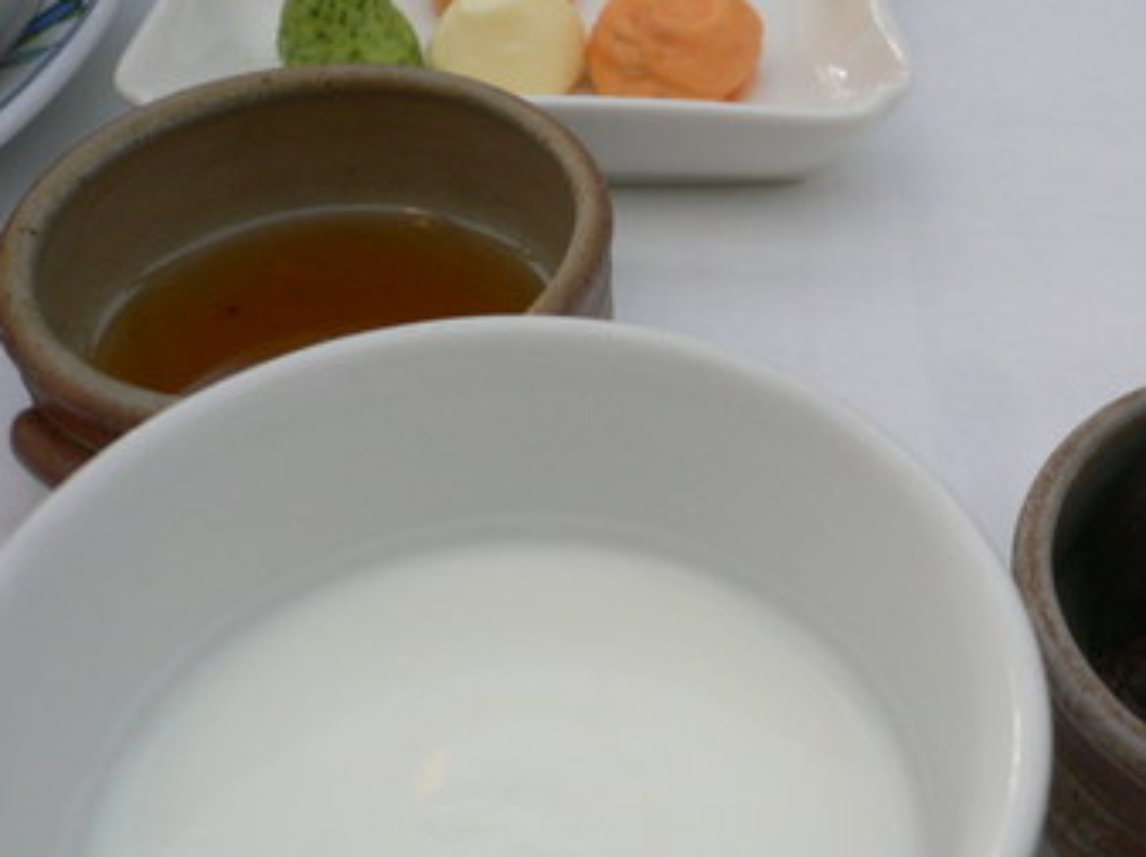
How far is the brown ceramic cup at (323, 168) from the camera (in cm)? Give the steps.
Edges: (0, 325), (584, 145)
True span ≈ 10.3 cm
Apparent span = sqrt((584 - 0)^2 + (325 - 145)^2) = 611 px
Focal length ≈ 1720 px
Depth = focal length * true span / apparent span = 1720 * 10.3 / 611 = 29.0 cm
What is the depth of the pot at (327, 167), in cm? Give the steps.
Edges: (0, 330), (586, 149)
True span ≈ 10.3 cm
Apparent span = sqrt((586 - 0)^2 + (330 - 149)^2) = 613 px
Depth = focal length * true span / apparent span = 1720 * 10.3 / 613 = 28.9 cm
